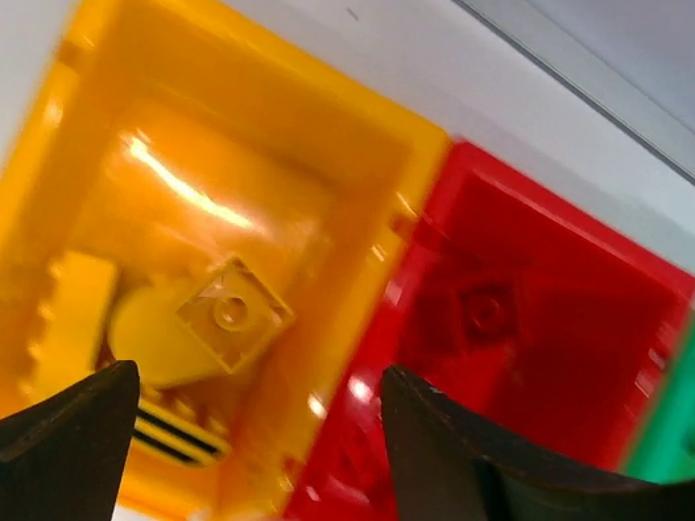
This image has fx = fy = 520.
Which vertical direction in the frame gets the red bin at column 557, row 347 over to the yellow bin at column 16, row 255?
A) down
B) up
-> B
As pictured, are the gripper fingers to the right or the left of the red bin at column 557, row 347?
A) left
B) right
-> A
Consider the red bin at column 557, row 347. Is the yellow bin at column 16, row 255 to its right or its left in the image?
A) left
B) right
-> A
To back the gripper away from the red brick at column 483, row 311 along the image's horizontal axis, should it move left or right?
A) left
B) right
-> A
